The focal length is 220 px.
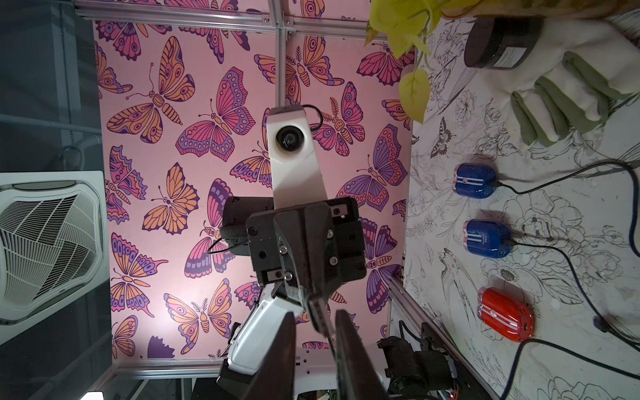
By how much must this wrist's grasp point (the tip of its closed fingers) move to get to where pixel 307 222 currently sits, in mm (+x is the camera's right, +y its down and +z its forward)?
(-5, -32, 72)

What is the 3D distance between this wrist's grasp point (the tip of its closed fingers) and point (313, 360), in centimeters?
41.5

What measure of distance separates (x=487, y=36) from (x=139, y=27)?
2.843 ft

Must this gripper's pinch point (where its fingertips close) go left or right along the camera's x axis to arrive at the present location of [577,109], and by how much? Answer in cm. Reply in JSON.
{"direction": "right", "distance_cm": 29.7}

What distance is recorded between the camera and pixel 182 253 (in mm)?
746

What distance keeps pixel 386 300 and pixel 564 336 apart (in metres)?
0.559

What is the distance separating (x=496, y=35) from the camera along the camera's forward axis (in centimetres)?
29.7

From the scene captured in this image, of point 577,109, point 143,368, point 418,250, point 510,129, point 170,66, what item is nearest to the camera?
point 577,109

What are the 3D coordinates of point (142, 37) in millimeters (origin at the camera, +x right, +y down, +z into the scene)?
(-506, -436, 661)

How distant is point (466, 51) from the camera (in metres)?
0.353

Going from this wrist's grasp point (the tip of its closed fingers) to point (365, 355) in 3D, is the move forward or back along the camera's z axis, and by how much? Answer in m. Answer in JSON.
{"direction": "back", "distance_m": 0.025}

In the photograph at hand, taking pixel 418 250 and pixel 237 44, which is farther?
pixel 237 44

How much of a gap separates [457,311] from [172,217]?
817mm

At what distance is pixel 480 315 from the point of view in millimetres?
357

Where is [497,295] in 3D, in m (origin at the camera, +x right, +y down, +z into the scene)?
(0.277, 0.139, 0.339)

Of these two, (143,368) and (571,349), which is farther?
(143,368)

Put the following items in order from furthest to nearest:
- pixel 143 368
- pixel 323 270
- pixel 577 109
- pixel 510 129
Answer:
pixel 143 368
pixel 510 129
pixel 577 109
pixel 323 270

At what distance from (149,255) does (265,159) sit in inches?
18.98

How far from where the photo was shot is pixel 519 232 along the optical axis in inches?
13.03

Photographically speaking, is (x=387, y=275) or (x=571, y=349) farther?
(x=387, y=275)

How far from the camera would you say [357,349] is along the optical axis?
0.072 meters

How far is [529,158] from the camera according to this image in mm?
317

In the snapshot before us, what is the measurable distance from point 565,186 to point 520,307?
0.160 m

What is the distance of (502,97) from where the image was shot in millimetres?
353

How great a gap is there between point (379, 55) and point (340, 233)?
69.6 cm

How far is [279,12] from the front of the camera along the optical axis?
598 mm

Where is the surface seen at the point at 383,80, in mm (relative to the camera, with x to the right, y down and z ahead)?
(220, -343, 717)
